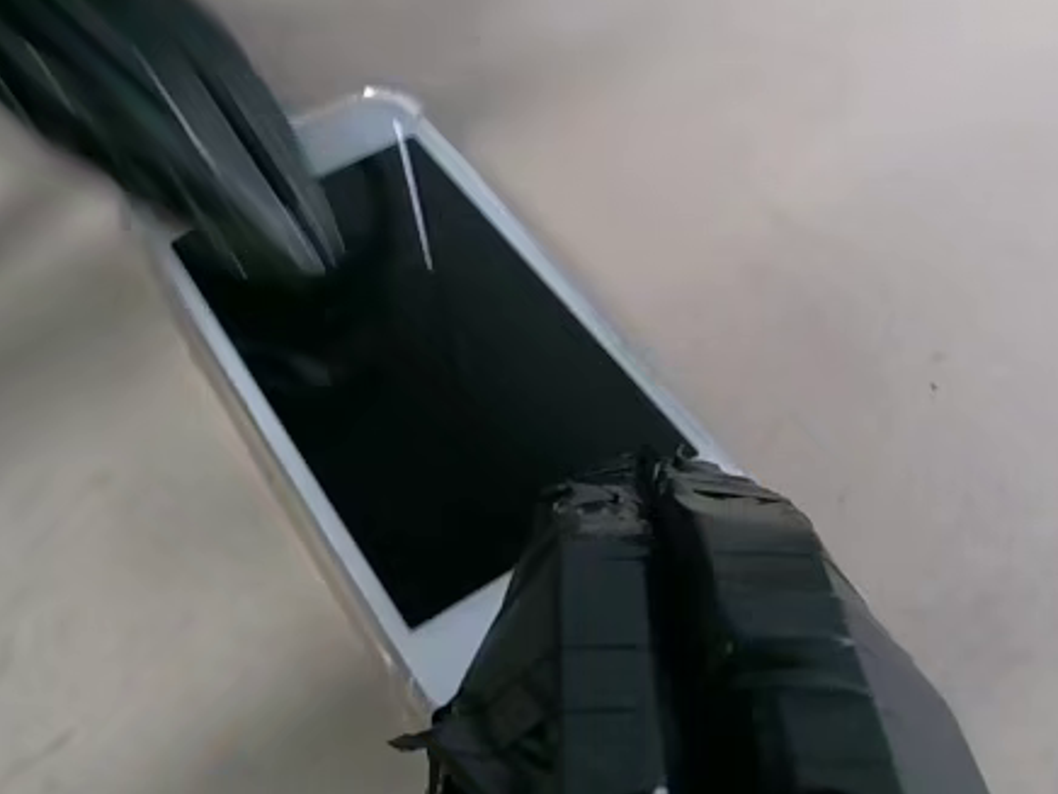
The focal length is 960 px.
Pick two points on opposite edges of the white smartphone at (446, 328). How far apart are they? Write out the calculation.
Real size: about 6.0 cm
Edges: (270, 474), (541, 250)
Size in pixels = sqrt((541 - 270)^2 + (474 - 250)^2) = 352 px
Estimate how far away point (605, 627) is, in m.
0.064
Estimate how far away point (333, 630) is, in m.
0.139
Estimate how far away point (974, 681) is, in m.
0.138
